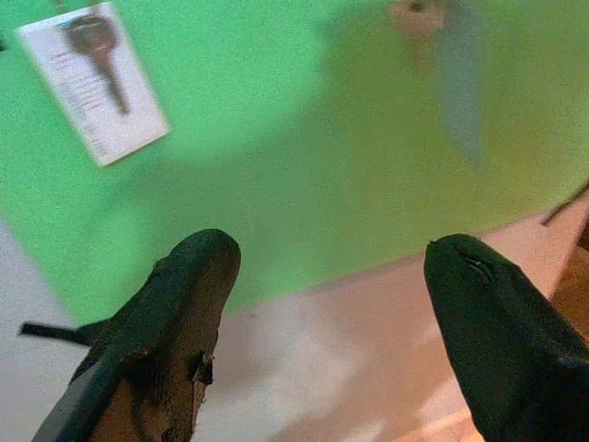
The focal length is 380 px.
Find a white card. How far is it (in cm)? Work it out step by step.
Location: (113, 129)
Edges: (58, 99), (137, 59)
Size in pixels = √((137 − 58)² + (99 − 59)²) = 89 px
Physical size ≈ 4.4 cm
Depth = focal length × physical size ÷ size in pixels = 380 × 4.4 ÷ 89 = 18.8 cm
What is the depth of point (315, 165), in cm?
27.3
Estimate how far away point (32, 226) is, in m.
0.219
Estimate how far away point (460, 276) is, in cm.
8.2
